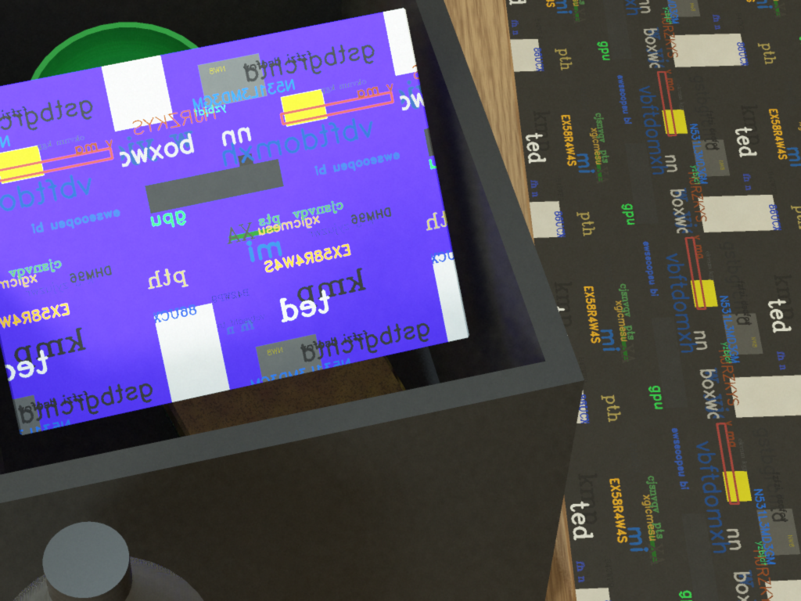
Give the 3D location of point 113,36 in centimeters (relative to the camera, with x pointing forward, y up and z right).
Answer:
(106.9, 12.9, -14.0)

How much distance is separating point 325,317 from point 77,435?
22.3 cm

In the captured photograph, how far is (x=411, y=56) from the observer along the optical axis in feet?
3.229

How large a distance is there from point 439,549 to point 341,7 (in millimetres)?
371

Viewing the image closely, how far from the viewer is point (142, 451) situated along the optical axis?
2.935 feet

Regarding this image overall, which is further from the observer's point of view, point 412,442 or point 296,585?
point 296,585

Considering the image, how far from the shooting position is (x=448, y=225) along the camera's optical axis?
107.0cm

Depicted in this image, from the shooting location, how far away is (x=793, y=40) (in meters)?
2.589

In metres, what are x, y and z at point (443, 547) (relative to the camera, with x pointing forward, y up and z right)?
(1.010, -0.114, 0.020)

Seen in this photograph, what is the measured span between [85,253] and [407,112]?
6.18 inches

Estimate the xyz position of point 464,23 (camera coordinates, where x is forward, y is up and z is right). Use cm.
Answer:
(132.9, 16.8, 3.9)

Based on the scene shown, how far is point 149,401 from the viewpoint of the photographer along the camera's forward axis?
3.196ft

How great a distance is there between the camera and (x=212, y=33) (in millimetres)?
1236

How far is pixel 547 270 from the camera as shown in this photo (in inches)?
93.93

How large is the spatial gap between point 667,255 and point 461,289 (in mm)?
1358

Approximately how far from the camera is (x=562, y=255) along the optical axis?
2.398 meters

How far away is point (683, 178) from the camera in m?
2.464

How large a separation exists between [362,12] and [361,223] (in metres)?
0.233

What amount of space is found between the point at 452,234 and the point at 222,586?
0.208 meters
